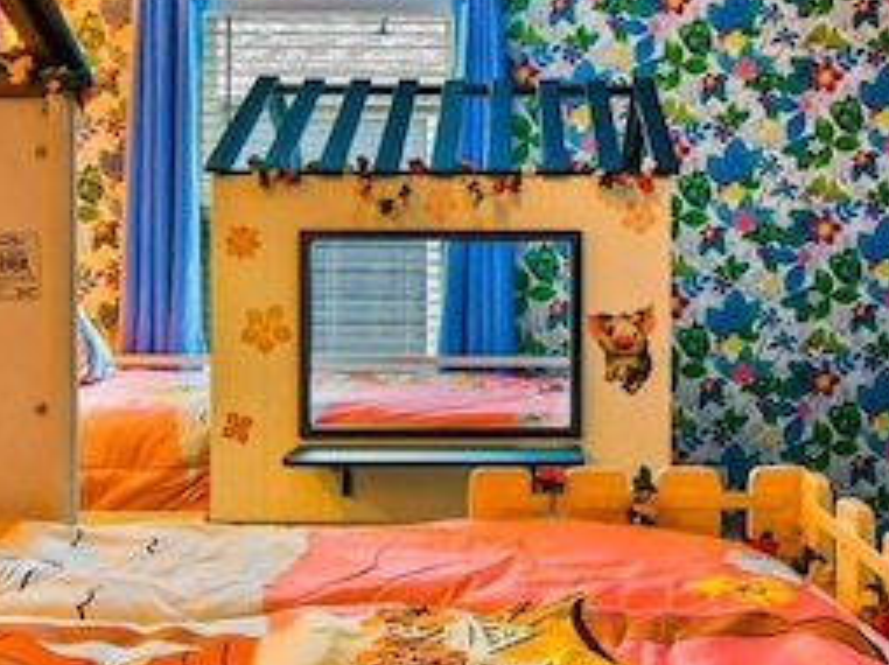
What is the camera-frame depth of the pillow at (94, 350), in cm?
353.7
